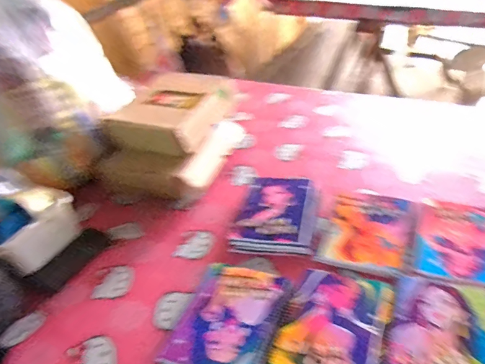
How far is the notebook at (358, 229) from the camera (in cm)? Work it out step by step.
Edges: (321, 225), (411, 242)
Physical size ≈ 18.2 cm
Size in the image = √((411 − 321)² + (242 − 225)²) = 92 px
Focal length ≈ 390 px
Depth = focal length × physical size / size in the image = 390 × 18.2 / 92 = 77.2 cm
